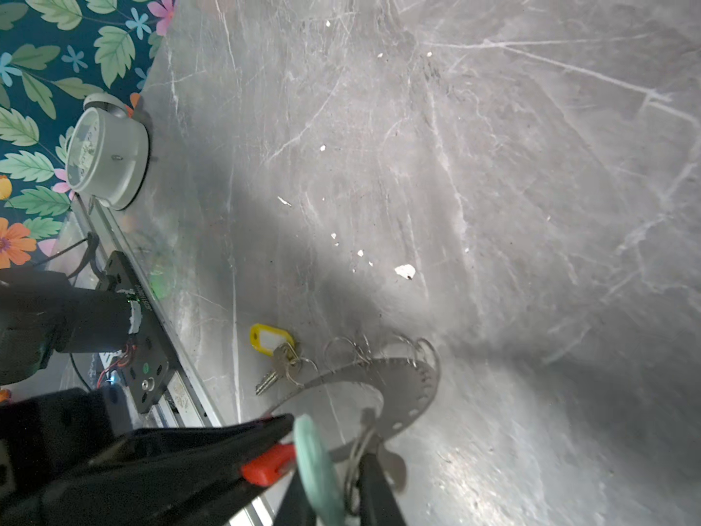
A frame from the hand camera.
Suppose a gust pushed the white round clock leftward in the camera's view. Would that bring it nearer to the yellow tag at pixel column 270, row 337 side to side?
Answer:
no
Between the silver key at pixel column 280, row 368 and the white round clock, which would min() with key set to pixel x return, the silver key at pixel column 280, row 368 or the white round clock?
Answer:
the white round clock
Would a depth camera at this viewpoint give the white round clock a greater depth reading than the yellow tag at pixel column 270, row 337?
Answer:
yes
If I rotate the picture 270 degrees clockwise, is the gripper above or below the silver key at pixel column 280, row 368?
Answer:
above
